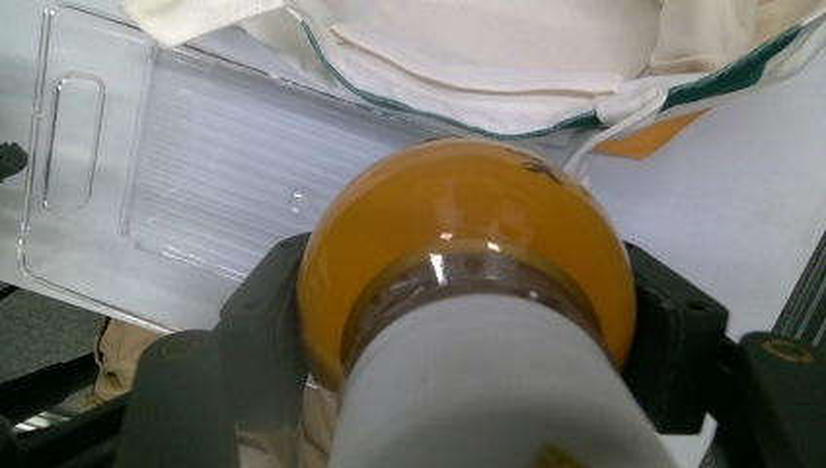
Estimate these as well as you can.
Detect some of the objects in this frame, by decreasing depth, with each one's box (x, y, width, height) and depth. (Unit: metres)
- clear plastic tray: [19, 4, 417, 326], 0.303 m
- white cloth bag: [123, 0, 703, 168], 0.257 m

